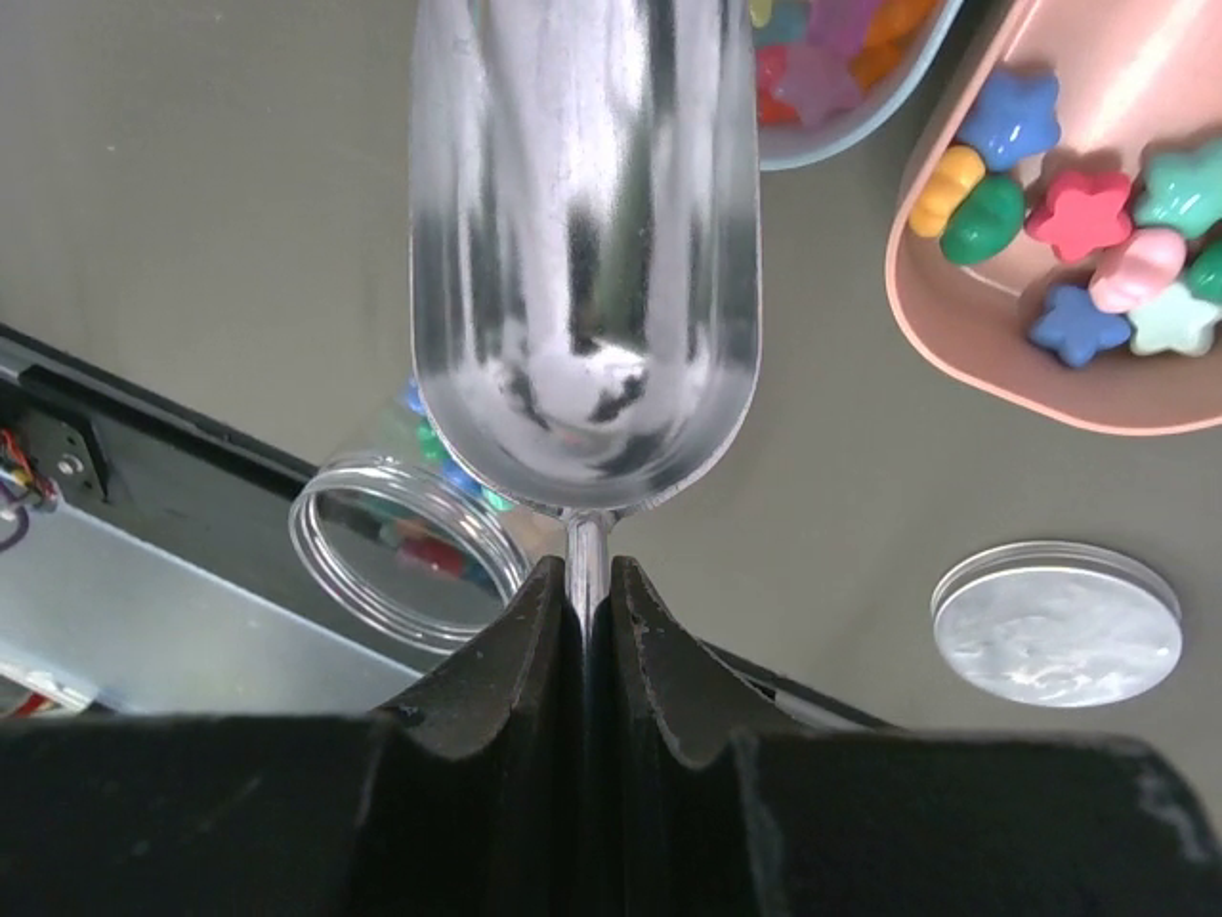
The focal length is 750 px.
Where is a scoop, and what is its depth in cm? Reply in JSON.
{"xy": [583, 172], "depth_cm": 11.7}
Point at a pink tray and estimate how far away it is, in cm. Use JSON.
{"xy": [1135, 65], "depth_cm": 17.3}
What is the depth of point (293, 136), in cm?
27.0
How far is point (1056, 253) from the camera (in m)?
0.194
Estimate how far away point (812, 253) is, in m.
0.234
